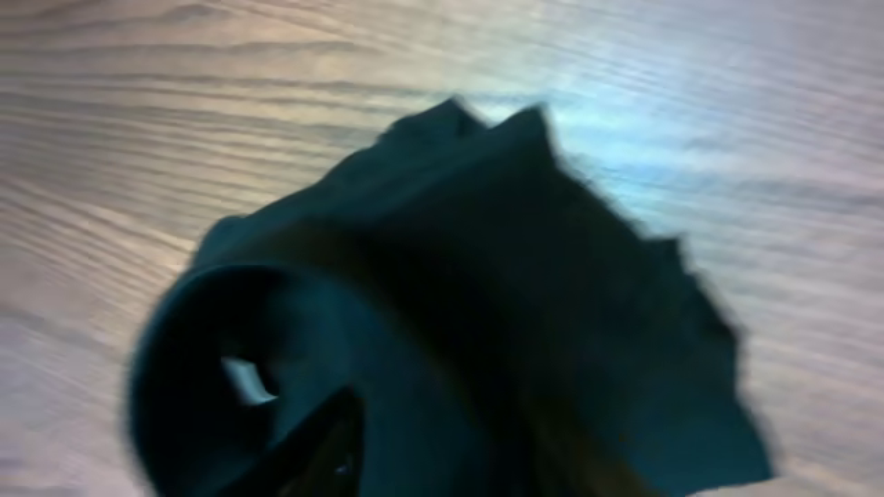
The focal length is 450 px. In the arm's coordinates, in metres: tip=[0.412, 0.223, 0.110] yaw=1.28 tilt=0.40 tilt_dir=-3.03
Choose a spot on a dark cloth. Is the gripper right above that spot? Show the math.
Dark cloth: pixel (542, 319)
Where the gripper would land: (479, 306)
Gap right in the image ≈ 0.027 m
Gap up in the image ≈ -0.001 m
Image right, in the arm's axes = (cos(yaw), sin(yaw)) = (cos(1.28), sin(1.28)) = (0.287, 0.958)
Image up, in the arm's axes = (-sin(yaw), cos(yaw)) = (-0.958, 0.287)
Move = gap right × image right + gap up × image up = 0.027 × (0.287, 0.958) + (-0.001) × (-0.958, 0.287) = (0.009, 0.026) m
Target = tip + move = (0.412, 0.223) + (0.009, 0.026) = (0.421, 0.249) m
Length of the move = √(0.009² + 0.026²) = 0.028 m
Lined up (within 0.02 m)? 0.028 ≥ 0.02, so no
